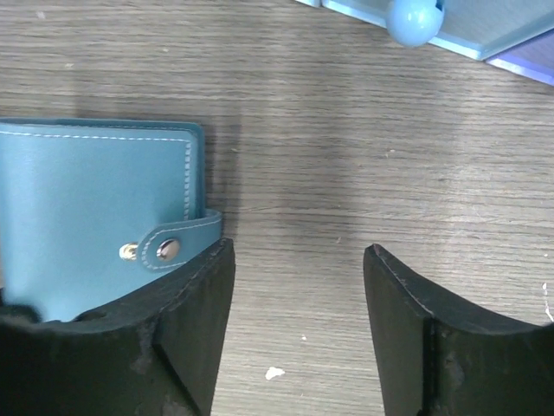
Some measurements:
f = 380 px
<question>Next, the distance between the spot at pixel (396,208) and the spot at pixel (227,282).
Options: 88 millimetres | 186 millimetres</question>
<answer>88 millimetres</answer>
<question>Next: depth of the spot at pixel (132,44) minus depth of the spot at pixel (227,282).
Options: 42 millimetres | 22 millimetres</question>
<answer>42 millimetres</answer>
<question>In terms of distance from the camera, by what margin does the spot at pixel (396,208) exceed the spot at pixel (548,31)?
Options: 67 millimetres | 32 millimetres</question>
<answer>67 millimetres</answer>
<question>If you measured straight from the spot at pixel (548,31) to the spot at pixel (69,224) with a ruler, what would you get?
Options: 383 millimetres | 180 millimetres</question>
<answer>180 millimetres</answer>
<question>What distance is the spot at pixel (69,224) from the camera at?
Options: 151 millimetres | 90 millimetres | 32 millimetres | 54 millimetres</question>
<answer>151 millimetres</answer>
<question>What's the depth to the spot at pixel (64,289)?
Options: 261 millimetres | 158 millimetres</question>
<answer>158 millimetres</answer>
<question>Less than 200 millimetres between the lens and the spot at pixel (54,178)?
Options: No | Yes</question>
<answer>Yes</answer>
